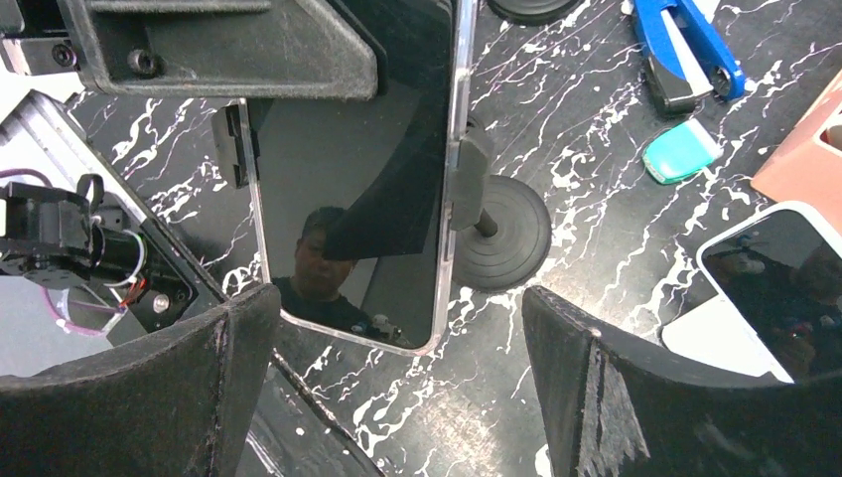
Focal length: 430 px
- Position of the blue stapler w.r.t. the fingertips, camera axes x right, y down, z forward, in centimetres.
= [25.3, -18.0, 23.7]
